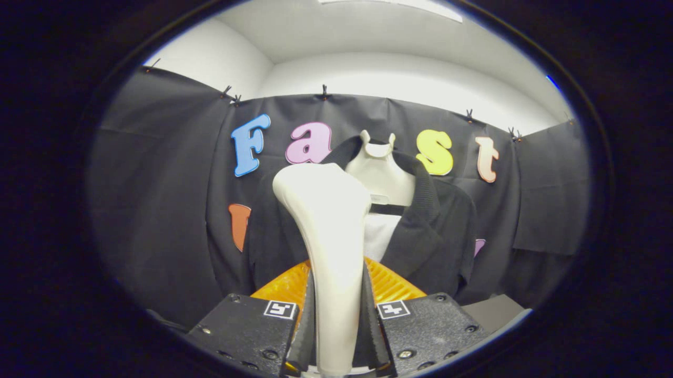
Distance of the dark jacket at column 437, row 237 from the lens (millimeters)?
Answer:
Approx. 204 millimeters.
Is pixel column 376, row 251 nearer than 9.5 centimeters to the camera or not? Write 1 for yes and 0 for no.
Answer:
0
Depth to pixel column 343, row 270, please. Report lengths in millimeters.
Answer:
Approx. 104 millimeters.
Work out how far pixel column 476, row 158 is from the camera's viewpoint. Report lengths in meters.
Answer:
Approx. 0.620 meters.
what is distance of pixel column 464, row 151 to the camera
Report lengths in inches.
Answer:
Approx. 25.1 inches.
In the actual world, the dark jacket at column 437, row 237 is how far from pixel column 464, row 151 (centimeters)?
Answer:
Approx. 69.4 centimeters.
